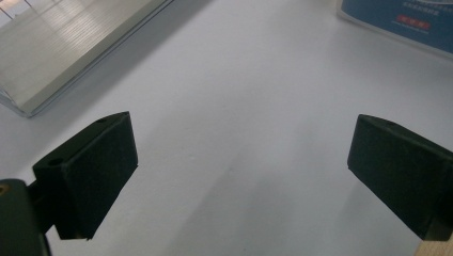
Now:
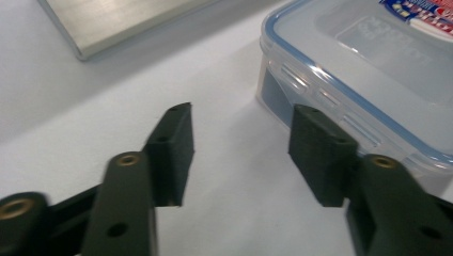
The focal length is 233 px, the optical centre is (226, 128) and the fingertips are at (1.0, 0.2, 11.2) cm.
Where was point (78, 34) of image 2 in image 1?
[18, 91]
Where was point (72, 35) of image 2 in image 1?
[11, 95]
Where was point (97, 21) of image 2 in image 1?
[34, 73]
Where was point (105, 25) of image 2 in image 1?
[41, 74]
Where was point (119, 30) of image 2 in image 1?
[59, 72]
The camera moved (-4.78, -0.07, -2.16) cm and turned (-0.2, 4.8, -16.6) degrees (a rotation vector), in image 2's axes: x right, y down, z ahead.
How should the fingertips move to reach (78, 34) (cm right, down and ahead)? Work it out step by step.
Match in image 1: (18, 91)
Lens distortion: small
Without the rotation = (18, 91) rotated by (0.2, -4.8, 16.6) degrees = (2, 21)
Shift in x = 2 − 78 = -76 px
Pixels from centre = 2 − 226 = -224 px
Depth = (focal length × move right − pixels from centre × move ahead) / shift = (233 × (-4.78) − (-224) × (-2.16)) / (-76) = (-1113.74 − 483.84) / (-76) = -1597.58 / (-76) = 21.0 cm
Right of the camera ≈ -13.6 cm
Down from the camera ≈ -8.5 cm
Offset = (right, down, depth) − fingertips = (-13.6, -8.5, 21.0) − (1.0, 0.2, 11.2) = (-14.6, -8.7, 9.8) cm
Between the fingers? no
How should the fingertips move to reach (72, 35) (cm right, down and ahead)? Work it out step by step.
Match in image 1: (11, 95)
Lens distortion: small
Without the rotation = (11, 95) rotated by (0.2, -4.8, 16.6) degrees = (-7, 23)
Shift in x = -7 − 72 = -79 px
Pixels from centre = -7 − 226 = -233 px
Depth = (focal length × move right − pixels from centre × move ahead) / shift = (233 × (-4.78) − (-233) × (-2.16)) / (-79) = (-1113.74 − 503.28) / (-79) = -1617.02 / (-79) = 20.5 cm
Right of the camera ≈ -13.8 cm
Down from the camera ≈ -8.2 cm
Offset = (right, down, depth) − fingertips = (-13.8, -8.2, 20.5) − (1.0, 0.2, 11.2) = (-14.8, -8.4, 9.3) cm
Between the fingers? no
